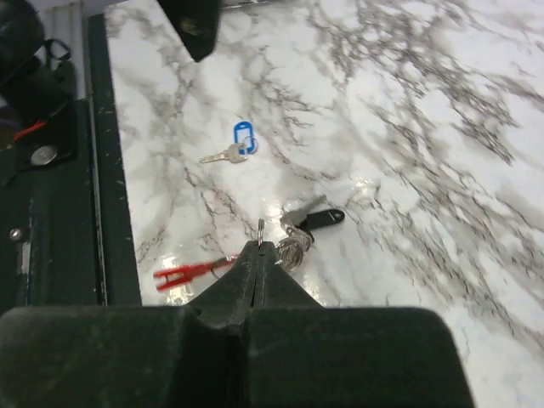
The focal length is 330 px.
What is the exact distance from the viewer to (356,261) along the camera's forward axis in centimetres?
29.1

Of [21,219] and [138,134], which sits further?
[138,134]

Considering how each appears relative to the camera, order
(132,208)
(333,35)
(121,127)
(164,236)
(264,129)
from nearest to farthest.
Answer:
(164,236)
(132,208)
(264,129)
(121,127)
(333,35)

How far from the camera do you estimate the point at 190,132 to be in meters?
0.395

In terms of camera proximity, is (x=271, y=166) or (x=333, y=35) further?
(x=333, y=35)

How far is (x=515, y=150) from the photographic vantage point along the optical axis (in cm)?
34.0

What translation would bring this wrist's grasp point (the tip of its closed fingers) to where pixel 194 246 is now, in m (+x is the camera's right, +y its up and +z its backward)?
(-0.069, -0.018, -0.165)

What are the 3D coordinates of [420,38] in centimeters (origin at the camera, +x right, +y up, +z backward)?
(20.0, 22.8, -45.2)

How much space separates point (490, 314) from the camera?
259 millimetres

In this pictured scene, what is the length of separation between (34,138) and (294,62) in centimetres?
34.2

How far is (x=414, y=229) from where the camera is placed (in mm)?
303

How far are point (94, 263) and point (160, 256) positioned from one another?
6.4cm

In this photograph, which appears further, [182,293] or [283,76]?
[283,76]

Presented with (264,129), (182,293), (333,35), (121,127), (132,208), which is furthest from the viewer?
(333,35)

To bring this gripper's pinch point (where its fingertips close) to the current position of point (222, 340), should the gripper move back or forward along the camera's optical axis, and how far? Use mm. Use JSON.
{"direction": "back", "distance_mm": 104}

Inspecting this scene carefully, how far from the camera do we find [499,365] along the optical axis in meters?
0.240

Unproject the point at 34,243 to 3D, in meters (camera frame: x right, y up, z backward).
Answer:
(-0.240, -0.038, -0.330)

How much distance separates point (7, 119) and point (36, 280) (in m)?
0.255

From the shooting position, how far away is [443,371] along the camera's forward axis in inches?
1.19

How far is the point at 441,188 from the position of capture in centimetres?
32.3

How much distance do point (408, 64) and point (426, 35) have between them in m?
0.070

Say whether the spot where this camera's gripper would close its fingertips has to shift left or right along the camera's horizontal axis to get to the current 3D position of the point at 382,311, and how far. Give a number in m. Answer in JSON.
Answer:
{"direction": "right", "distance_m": 0.017}

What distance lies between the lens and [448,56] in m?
0.427

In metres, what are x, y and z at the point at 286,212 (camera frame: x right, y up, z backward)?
(0.011, -0.007, -0.324)

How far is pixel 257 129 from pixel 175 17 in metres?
0.223

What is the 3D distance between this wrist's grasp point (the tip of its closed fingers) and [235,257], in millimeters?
161

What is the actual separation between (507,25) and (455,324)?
0.428 m
